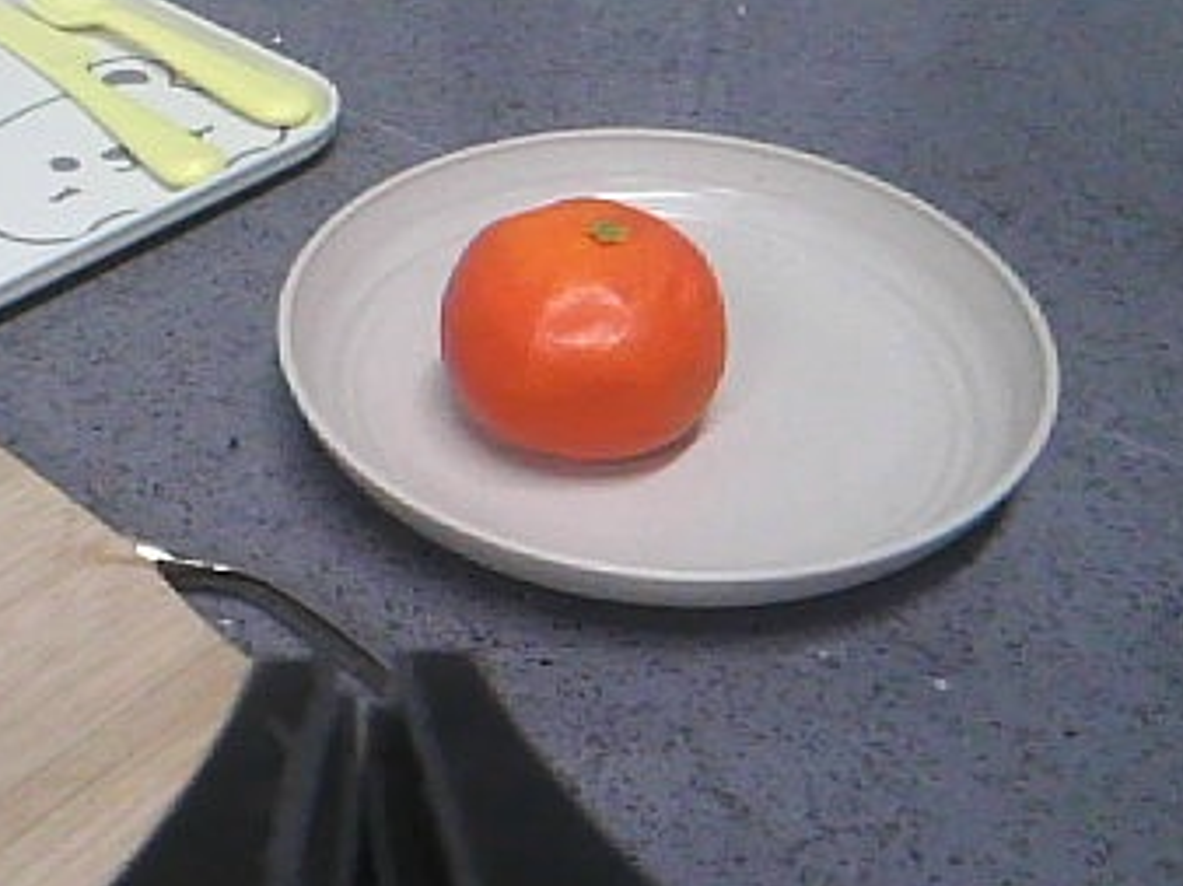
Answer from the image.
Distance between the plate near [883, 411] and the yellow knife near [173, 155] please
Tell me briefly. As the crow flies, the plate near [883, 411] to the yellow knife near [173, 155] is 0.239 metres.
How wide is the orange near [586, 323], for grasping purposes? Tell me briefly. The real width of the orange near [586, 323] is roughly 0.070 metres.
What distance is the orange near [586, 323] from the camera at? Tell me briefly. Seen from the camera, the orange near [586, 323] lies at a depth of 0.411 metres.
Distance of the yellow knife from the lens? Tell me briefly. The distance between the lens and the yellow knife is 0.558 metres.
